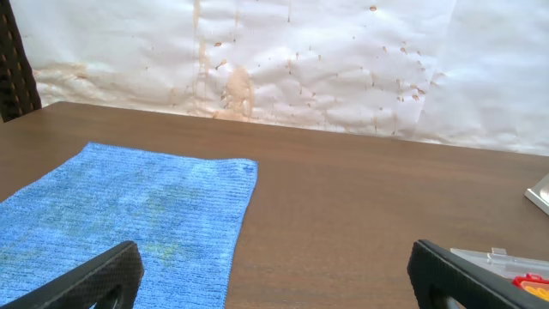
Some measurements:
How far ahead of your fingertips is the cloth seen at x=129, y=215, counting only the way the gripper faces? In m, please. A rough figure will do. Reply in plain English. Looks like 0.19m.
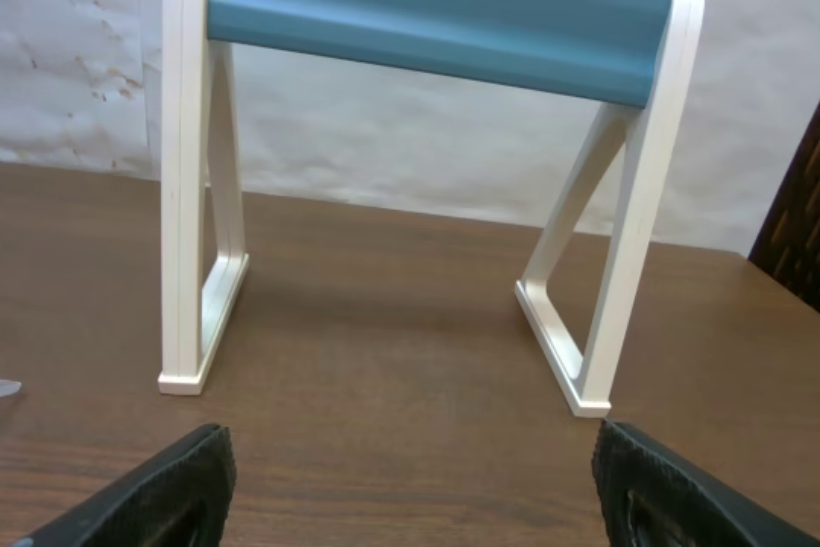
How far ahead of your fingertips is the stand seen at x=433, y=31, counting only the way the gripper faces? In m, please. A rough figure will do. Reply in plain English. Looks like 0.24m.
